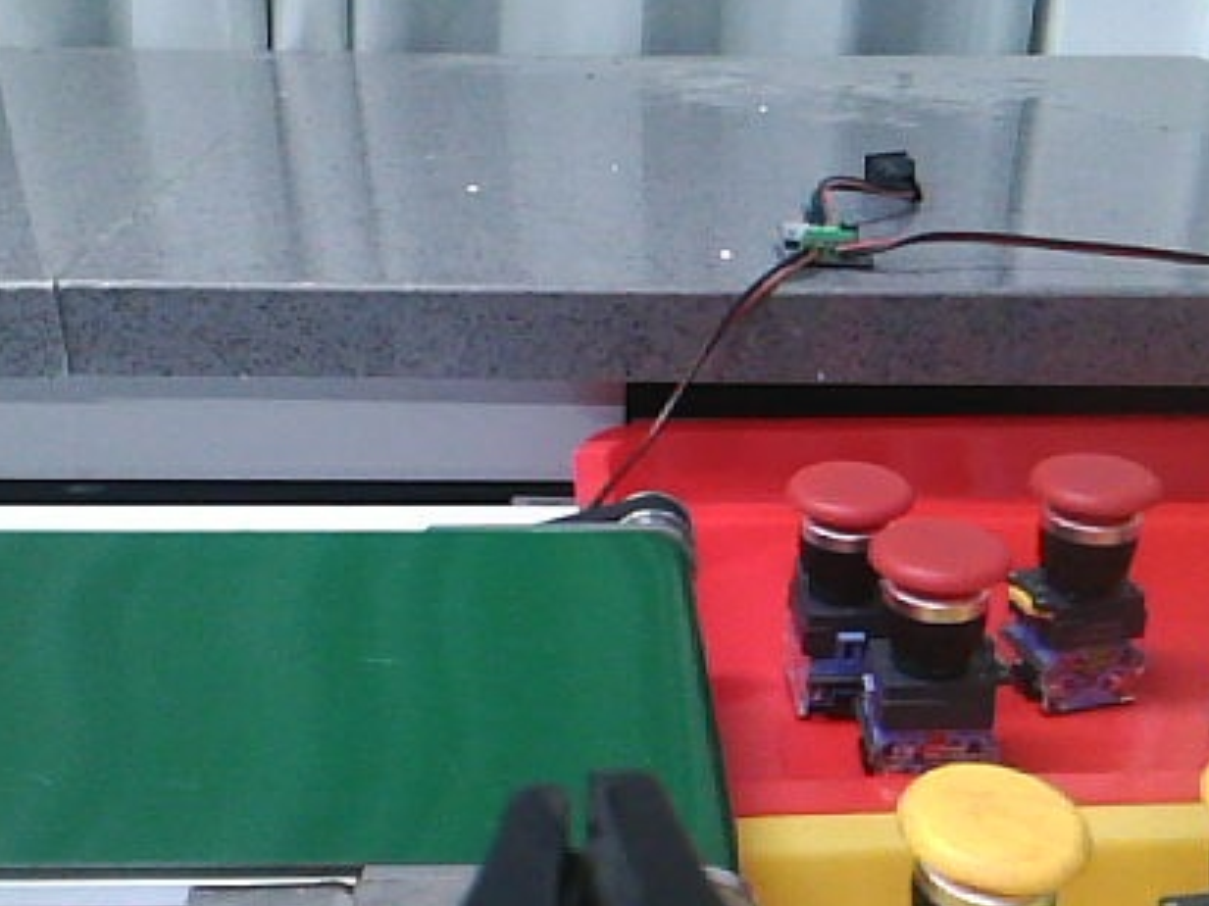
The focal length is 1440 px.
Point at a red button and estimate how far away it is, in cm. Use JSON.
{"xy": [851, 495], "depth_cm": 42.9}
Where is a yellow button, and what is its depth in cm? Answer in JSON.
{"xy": [986, 828], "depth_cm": 28.9}
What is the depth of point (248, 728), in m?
0.33
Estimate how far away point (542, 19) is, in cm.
117.8
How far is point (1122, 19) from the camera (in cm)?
115.0
